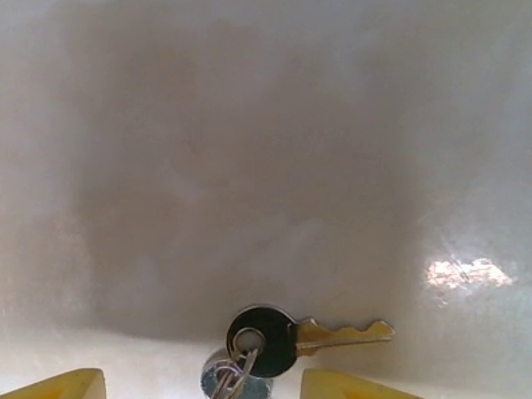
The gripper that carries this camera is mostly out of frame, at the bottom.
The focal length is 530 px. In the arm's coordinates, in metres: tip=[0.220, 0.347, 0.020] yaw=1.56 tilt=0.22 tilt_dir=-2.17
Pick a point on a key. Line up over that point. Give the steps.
Key: at (285, 340)
Going straight down, the gripper lands at: (214, 356)
Error right in the image ≈ 0.014 m
Error up in the image ≈ 0.005 m
Image right, in the arm's axes = (cos(yaw), sin(yaw)) = (cos(1.56), sin(1.56)) = (0.011, 1.000)
Image up, in the arm's axes = (-sin(yaw), cos(yaw)) = (-1.000, 0.011)
Move = error right × image right + error up × image up = 0.014 × (0.011, 1.000) + 0.005 × (-1.000, 0.011) = (-0.005, 0.014) m
New position = tip + move = (0.220, 0.347) + (-0.005, 0.014) = (0.215, 0.361) m
Distance to move = √((-0.005)² + 0.014²) = 0.015 m
Lined up before moving (within 0.02 m)? 0.015 < 0.02, so yes
